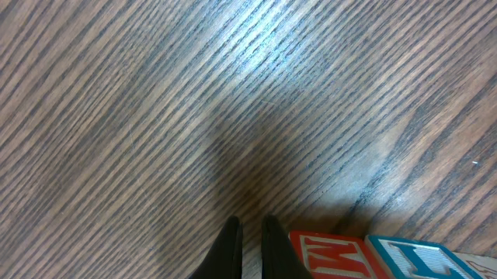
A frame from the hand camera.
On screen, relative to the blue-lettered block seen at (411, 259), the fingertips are higher.
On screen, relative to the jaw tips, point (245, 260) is lower.
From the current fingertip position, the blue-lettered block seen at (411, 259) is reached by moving 6 cm right, 0 cm down and 1 cm back.
